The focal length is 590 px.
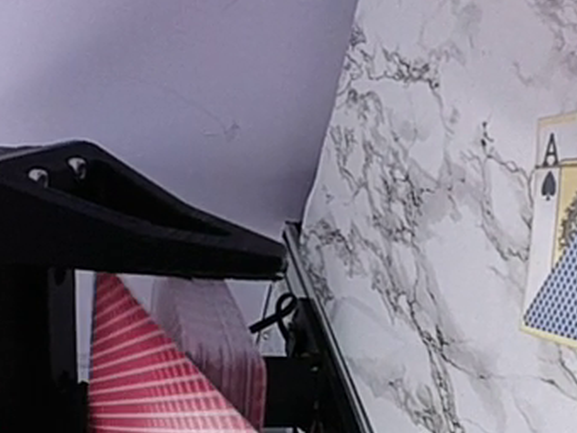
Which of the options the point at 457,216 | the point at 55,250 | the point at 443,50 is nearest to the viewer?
the point at 55,250

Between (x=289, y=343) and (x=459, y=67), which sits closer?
(x=459, y=67)

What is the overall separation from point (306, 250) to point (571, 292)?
392 mm

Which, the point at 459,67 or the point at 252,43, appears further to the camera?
the point at 252,43

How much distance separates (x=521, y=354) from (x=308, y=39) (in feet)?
1.302

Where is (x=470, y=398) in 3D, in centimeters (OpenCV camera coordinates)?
(9.7, 9.4, 28.8)

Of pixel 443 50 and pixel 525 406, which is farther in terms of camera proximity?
pixel 443 50

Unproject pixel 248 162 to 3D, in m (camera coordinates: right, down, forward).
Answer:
(-0.042, -0.058, 0.621)

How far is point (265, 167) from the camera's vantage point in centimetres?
62.7

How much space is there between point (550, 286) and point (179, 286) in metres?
0.158

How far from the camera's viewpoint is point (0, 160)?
0.128 m

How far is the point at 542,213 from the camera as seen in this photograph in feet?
0.745

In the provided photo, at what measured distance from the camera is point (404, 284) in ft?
1.246

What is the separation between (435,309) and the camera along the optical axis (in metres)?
0.337

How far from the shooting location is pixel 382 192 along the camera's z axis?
1.402 feet

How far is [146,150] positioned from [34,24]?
0.173m

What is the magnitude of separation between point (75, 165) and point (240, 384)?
0.280ft

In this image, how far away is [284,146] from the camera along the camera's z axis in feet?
2.027

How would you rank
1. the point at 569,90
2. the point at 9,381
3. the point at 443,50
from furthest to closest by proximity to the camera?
1. the point at 443,50
2. the point at 569,90
3. the point at 9,381

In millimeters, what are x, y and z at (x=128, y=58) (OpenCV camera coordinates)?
(-152, -154, 536)

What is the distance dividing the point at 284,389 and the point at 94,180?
0.350m

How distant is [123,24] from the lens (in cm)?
51.8

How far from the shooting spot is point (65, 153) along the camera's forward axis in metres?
0.152
